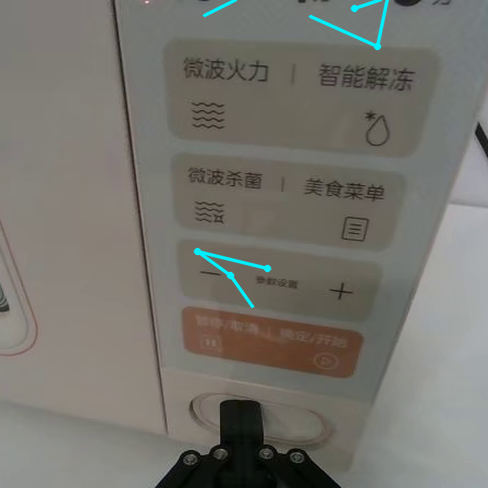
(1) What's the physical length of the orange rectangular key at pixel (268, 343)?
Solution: 5.8 cm
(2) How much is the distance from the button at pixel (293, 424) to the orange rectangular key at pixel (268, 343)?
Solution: 4.7 cm
